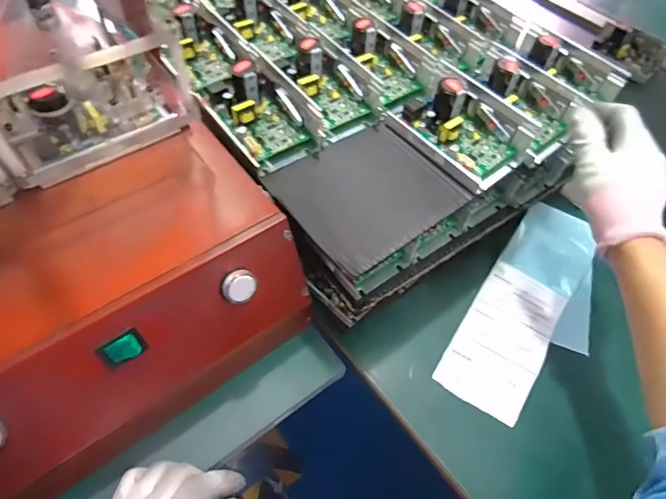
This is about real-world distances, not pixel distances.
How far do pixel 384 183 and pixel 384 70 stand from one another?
0.152 meters

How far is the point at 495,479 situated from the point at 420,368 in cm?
12.7

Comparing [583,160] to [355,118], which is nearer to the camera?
[583,160]

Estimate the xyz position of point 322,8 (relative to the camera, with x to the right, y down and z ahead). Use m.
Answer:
(-0.013, -0.309, 0.567)

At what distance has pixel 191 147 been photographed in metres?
0.424

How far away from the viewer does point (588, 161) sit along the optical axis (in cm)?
38.6

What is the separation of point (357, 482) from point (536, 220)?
38.1 cm

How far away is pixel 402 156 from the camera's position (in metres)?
0.457

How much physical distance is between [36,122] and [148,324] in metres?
0.208

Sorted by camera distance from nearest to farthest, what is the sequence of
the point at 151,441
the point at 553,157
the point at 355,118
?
the point at 151,441
the point at 355,118
the point at 553,157

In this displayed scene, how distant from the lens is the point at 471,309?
0.519 metres

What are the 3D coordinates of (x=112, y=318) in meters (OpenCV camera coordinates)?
(-0.165, 0.051, 0.330)

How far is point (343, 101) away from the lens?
477 millimetres

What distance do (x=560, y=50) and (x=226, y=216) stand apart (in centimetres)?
41.7

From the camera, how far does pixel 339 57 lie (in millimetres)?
485

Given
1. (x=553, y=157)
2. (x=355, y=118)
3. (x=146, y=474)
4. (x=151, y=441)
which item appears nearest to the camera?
(x=146, y=474)

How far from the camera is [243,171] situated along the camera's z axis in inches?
16.55

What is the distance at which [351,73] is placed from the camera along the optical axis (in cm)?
47.3

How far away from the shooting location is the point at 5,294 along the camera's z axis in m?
0.329

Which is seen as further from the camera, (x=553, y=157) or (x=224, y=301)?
(x=553, y=157)

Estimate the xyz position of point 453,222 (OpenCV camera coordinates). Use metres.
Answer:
(0.131, -0.029, 0.478)

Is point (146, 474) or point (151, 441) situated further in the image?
point (151, 441)

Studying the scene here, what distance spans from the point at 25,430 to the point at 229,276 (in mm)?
187
